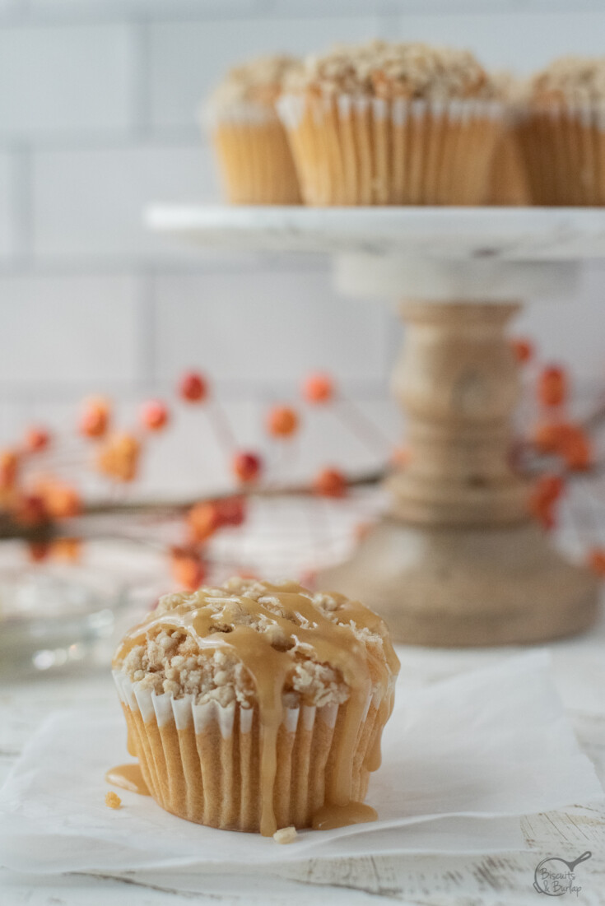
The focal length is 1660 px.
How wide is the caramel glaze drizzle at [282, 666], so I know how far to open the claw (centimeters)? 5.8 cm
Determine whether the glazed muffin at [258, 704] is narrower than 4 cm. Nope
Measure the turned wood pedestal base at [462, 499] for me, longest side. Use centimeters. 12.0 cm
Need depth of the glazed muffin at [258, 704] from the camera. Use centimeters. 41.0 cm
